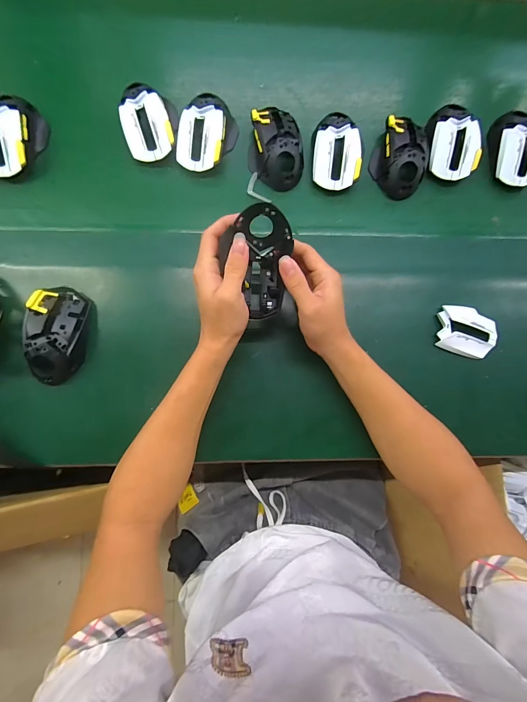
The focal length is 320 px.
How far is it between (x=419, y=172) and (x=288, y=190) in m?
0.18

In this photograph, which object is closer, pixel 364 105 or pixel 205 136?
pixel 205 136

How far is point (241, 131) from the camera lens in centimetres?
45.1

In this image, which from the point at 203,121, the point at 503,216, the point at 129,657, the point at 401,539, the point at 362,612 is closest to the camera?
the point at 129,657

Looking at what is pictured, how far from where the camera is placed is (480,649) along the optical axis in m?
0.25

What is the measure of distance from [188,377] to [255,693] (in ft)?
0.87

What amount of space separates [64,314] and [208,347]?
0.19 m

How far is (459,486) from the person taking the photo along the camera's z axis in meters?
0.34

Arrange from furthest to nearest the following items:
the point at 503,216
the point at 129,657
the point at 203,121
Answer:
the point at 503,216
the point at 203,121
the point at 129,657

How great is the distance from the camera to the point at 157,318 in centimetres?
42.5

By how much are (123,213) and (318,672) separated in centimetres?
54.4

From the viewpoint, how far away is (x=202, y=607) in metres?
0.43

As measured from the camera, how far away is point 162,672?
0.764ft

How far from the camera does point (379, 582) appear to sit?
377 mm

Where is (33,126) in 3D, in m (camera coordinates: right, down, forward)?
(-0.306, -0.298, 0.423)

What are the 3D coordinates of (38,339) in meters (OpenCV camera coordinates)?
(-0.269, -0.013, 0.380)

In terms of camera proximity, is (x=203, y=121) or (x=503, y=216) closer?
(x=203, y=121)

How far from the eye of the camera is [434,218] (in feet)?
1.50

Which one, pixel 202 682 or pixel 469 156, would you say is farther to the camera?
pixel 469 156

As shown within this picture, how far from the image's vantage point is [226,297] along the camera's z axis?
0.31 metres

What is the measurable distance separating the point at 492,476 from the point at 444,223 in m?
0.37

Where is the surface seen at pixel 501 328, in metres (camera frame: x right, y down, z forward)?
(0.323, -0.031, 0.433)

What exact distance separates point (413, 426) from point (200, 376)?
0.792 feet
